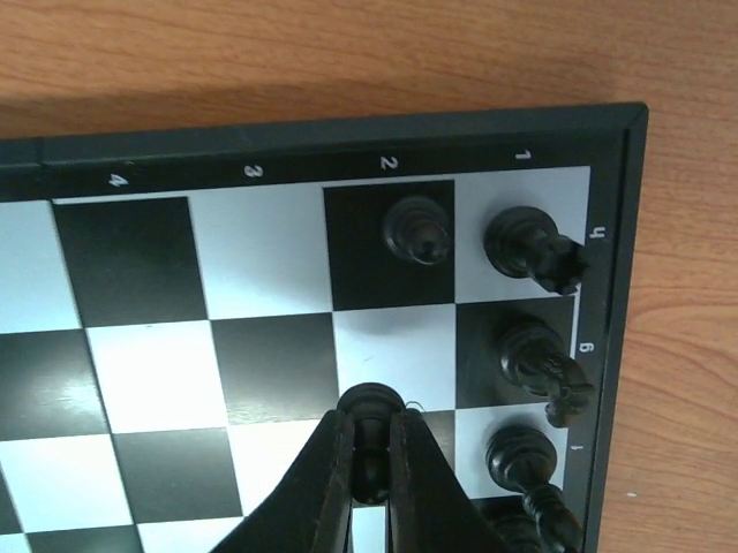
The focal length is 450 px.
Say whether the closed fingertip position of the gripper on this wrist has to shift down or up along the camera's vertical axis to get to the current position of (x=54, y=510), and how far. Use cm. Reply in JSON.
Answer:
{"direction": "down", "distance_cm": 3.5}

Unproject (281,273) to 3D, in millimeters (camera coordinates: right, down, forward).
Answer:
(-22, -1, 113)

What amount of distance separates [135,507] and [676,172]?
0.183 metres

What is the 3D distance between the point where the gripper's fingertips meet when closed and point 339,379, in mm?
28

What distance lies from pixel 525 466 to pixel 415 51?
11.2 centimetres

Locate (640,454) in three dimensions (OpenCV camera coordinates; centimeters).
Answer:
(9.3, 6.2, 15.4)

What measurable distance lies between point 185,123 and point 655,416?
0.171 metres

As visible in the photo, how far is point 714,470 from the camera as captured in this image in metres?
0.157

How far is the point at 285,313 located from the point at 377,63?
0.068m

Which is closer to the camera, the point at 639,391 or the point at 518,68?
the point at 518,68

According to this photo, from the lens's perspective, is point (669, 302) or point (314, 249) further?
point (669, 302)

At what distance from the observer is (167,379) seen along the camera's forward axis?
0.392ft

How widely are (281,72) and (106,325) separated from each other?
79 millimetres

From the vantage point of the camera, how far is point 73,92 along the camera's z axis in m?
0.113

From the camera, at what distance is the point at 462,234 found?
4.38 inches

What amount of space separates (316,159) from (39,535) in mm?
137

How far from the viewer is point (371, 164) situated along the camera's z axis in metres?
0.106

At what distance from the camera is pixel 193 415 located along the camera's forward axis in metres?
0.123

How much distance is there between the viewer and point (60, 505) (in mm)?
130

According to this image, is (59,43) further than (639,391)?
No

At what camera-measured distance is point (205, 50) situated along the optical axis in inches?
4.40

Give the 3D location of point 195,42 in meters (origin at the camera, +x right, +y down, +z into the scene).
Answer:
(-0.043, -0.058, 0.111)

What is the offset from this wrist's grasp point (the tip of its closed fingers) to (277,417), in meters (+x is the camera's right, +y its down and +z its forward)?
(-0.026, 0.005, 0.029)

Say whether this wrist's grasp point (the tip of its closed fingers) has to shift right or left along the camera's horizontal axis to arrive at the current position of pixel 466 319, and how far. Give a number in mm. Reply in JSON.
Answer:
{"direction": "right", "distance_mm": 24}

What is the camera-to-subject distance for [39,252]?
0.109 m
